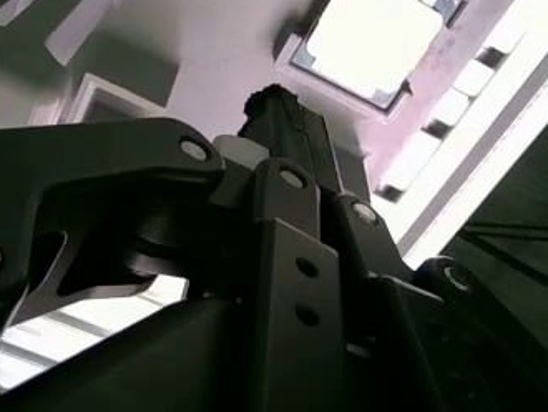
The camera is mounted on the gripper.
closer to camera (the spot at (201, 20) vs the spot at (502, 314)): the spot at (502, 314)
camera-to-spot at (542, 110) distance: 30.0 centimeters
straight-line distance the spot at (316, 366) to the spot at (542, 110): 25.7 centimeters
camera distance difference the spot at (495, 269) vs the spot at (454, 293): 129.2 centimeters
